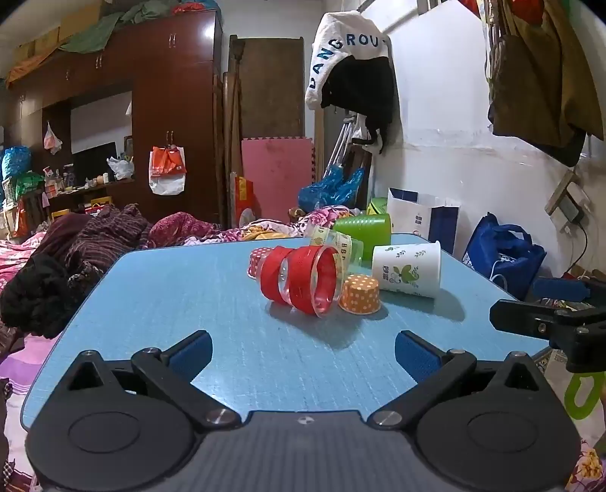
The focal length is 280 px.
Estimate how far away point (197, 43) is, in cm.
175.7
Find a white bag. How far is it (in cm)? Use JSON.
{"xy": [167, 185], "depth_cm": 219.7}
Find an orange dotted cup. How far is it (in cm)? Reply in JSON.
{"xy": [360, 289], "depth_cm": 29.1}
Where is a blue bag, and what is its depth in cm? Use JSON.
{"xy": [512, 265], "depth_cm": 55.5}
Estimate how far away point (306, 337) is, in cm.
26.1
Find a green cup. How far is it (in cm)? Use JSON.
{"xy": [371, 229], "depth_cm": 40.3}
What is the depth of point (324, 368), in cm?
22.2
